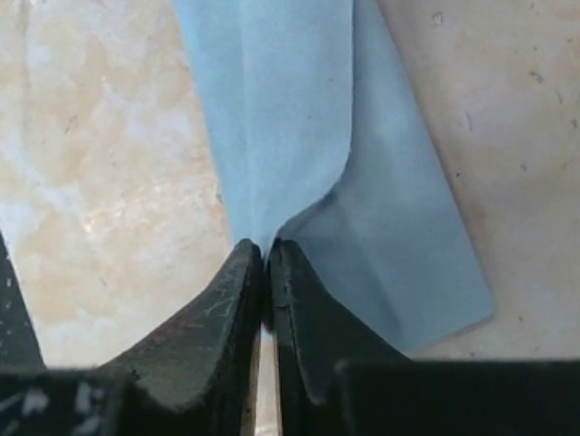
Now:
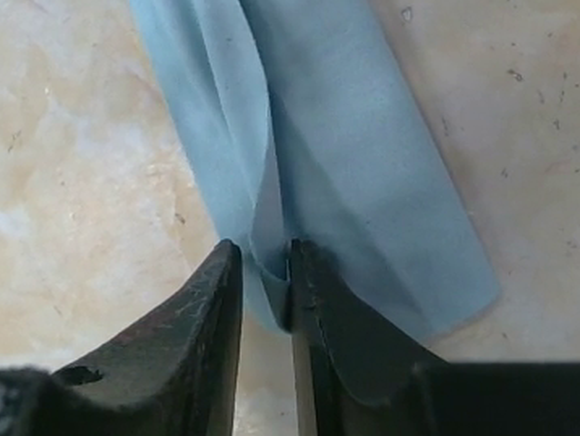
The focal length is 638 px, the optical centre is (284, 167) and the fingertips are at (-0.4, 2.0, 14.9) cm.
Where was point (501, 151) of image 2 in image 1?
[521, 147]
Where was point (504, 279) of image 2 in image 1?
[519, 267]
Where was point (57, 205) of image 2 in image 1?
[107, 183]
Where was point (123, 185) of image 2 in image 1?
[170, 167]
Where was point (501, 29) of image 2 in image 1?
[524, 35]
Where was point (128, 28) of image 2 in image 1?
[180, 23]
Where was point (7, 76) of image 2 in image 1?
[67, 64]
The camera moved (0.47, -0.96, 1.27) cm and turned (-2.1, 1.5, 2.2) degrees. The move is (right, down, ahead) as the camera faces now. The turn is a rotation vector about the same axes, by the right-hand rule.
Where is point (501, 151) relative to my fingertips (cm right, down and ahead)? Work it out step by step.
Match in image 1: (521, 147)
Lens distortion: small
Without the rotation = (521, 147) rotated by (2.1, -1.5, -2.2) degrees = (501, 115)
Parallax in y = 115 - 151 = -36 px
Pixels from centre = 115 - 167 = -52 px
Depth = (focal length * move down - pixels from centre * move ahead) / parallax = (638 * (-0.96) - (-52) * 1.27) / (-36) = (-612.48 - (-66.04)) / (-36) = -546.44 / (-36) = 15.2 cm
Right of the camera = (x - centre x) * depth / focal length = (501 - 284) * 15.2 / 638 = 5.2 cm
Down from the camera = (y - centre y) * depth / focal length = (151 - 167) * 15.2 / 638 = -0.4 cm
Offset = (right, down, depth) - fingertips = (5.2, -0.4, 15.2) - (-0.4, 2.0, 14.9) = (5.6, -2.4, 0.3) cm
Between the fingers? no
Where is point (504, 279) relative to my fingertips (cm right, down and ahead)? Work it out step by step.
Match in image 1: (519, 267)
Lens distortion: small
Without the rotation = (519, 267) rotated by (2.1, -1.5, -2.2) degrees = (502, 234)
Parallax in y = 234 - 279 = -45 px
Pixels from centre = 234 - 167 = 67 px
Depth = (focal length * move down - pixels from centre * move ahead) / parallax = (638 * (-0.96) - 67 * 1.27) / (-45) = (-612.48 - 85.09) / (-45) = -697.57 / (-45) = 15.5 cm
Right of the camera = (x - centre x) * depth / focal length = (504 - 284) * 15.5 / 638 = 5.3 cm
Down from the camera = (y - centre y) * depth / focal length = (279 - 167) * 15.5 / 638 = 2.7 cm
Offset = (right, down, depth) - fingertips = (5.3, 2.7, 15.5) - (-0.4, 2.0, 14.9) = (5.7, 0.7, 0.6) cm
Between the fingers? no
